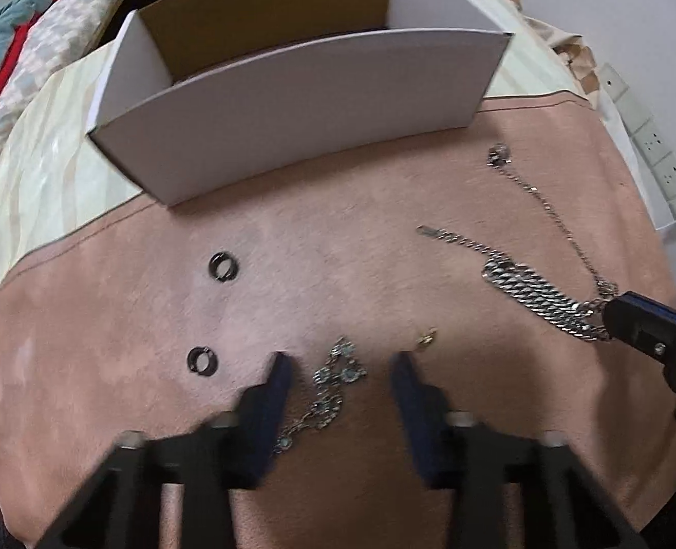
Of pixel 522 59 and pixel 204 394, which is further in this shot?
pixel 522 59

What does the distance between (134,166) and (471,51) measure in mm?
153

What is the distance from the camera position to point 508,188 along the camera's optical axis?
0.490ft

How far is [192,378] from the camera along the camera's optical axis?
12.6 centimetres

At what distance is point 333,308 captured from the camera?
134mm

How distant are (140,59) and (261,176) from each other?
0.352 ft

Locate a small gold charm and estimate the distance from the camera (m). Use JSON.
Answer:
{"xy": [427, 338], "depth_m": 0.130}

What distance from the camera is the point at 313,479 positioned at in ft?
0.374

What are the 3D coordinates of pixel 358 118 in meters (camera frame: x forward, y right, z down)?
(0.133, 0.009, -0.072)

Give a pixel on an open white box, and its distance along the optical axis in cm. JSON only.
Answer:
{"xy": [297, 98], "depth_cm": 11.1}

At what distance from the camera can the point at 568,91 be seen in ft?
0.576

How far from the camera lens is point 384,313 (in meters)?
0.133

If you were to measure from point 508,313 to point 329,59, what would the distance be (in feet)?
0.434

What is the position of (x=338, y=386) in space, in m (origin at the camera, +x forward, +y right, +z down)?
(0.125, 0.000, 0.046)

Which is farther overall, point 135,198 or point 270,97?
point 135,198

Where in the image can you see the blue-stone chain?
(333, 386)

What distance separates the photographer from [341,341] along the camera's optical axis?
130 millimetres

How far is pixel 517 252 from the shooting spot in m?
0.140

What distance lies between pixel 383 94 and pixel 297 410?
141 mm

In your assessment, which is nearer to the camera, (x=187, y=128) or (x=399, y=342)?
(x=187, y=128)
